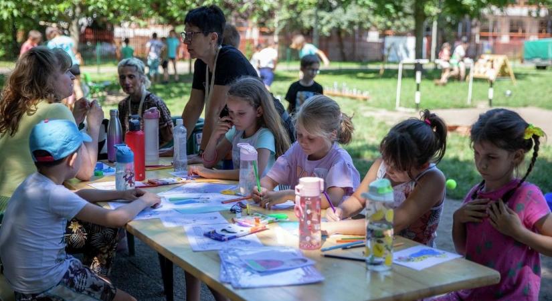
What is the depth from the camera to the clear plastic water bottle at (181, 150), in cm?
395.1
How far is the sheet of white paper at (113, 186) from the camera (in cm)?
352.5
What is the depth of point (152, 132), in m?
4.184
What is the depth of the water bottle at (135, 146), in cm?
372.1
